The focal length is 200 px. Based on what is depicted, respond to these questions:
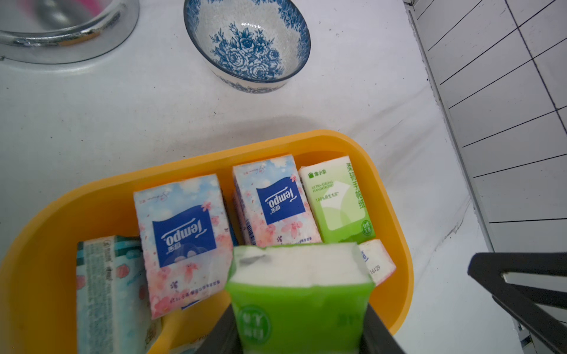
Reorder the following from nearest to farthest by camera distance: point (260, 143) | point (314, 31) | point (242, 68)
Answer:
1. point (260, 143)
2. point (242, 68)
3. point (314, 31)

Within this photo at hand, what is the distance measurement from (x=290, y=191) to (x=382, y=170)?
0.527 ft

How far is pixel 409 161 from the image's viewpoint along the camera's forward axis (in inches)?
10.94

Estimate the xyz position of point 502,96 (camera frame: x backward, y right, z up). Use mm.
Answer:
(-315, 332, 122)

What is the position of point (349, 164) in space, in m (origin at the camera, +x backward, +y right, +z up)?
(-0.172, 0.049, 0.010)

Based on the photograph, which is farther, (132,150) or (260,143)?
(132,150)

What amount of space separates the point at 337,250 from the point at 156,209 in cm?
11.3

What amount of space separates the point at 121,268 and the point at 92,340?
0.107 ft

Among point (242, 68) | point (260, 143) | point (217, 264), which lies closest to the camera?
point (217, 264)

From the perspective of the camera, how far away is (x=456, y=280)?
0.257m

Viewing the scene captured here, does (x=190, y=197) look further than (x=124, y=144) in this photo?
No

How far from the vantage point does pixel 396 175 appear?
264 mm

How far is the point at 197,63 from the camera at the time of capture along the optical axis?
0.212 m

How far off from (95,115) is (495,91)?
1.730ft

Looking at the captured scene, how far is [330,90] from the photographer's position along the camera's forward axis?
0.261 m

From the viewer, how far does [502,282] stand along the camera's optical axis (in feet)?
0.333

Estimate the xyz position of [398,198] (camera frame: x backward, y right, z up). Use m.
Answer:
(-0.257, 0.136, -0.025)

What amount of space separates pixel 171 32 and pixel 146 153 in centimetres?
12.9

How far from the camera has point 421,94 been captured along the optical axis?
1.052 feet

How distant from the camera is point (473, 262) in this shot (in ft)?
0.394

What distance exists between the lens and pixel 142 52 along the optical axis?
0.198 m

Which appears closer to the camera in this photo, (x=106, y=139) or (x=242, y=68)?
(x=106, y=139)

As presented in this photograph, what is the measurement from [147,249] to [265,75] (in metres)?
0.194
